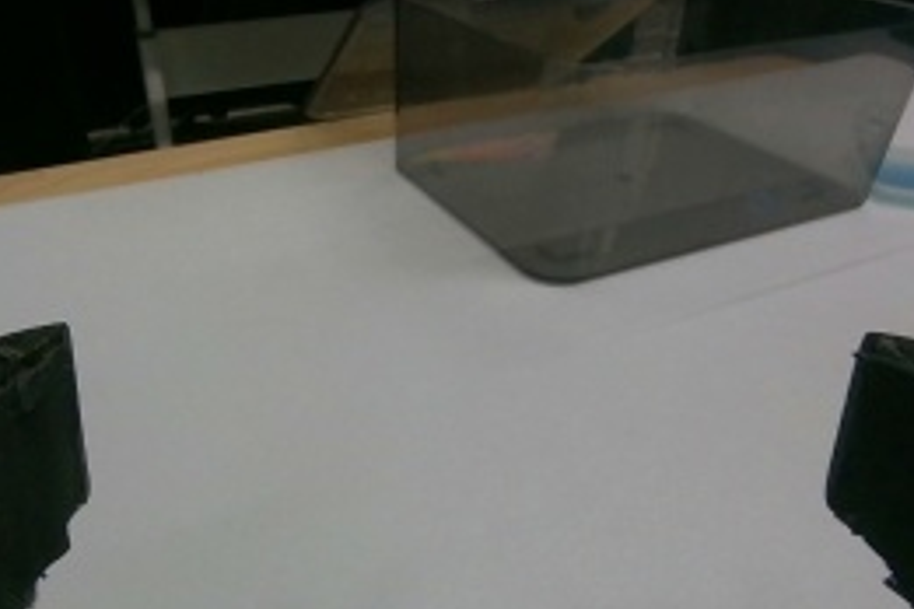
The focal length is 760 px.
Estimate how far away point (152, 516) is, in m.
0.234
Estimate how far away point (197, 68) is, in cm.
171.8
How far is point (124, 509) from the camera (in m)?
0.236
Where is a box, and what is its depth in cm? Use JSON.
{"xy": [649, 110], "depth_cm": 30.8}
